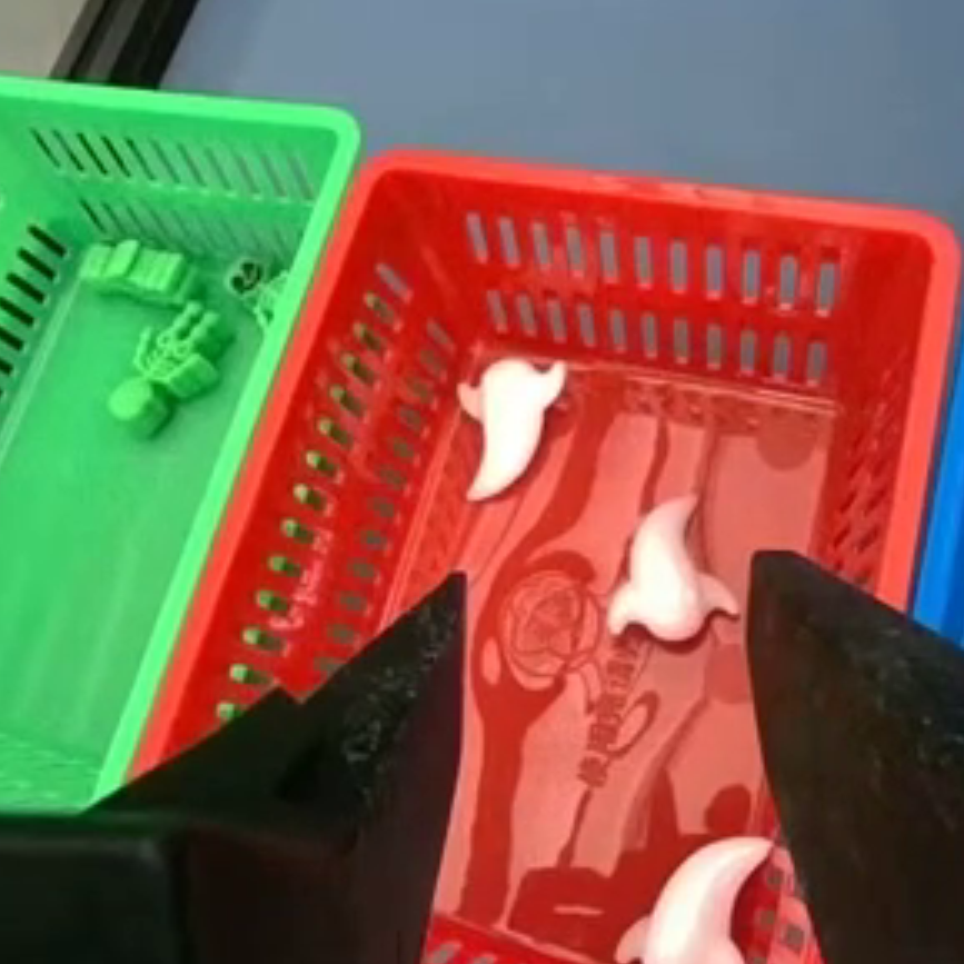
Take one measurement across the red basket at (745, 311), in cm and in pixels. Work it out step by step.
Physical size ≈ 14.5 cm
Opposite edges: (438, 899), (701, 189)
Size in the image = √((701 - 438)² + (899 - 189)²) = 757 px
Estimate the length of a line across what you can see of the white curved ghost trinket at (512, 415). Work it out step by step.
Physical size ≈ 2.6 cm
Opposite edges: (512, 361), (512, 482)
Size in the image = 482 - 361 = 121 px
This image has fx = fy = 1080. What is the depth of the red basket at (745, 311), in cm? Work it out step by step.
Depth = focal length × physical size / size in the image = 1080 × 14.5 / 757 = 20.7 cm
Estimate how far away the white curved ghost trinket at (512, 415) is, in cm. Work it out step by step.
Depth = focal length × physical size / size in the image = 1080 × 2.6 / 121 = 23.2 cm
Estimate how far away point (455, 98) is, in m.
0.286
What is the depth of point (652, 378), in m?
0.240
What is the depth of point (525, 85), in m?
0.282
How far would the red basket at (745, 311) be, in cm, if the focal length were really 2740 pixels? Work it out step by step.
Depth = focal length × physical size / size in the image = 2740 × 14.5 / 757 = 52.5 cm
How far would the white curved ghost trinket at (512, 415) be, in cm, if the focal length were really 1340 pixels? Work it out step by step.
Depth = focal length × physical size / size in the image = 1340 × 2.6 / 121 = 28.8 cm
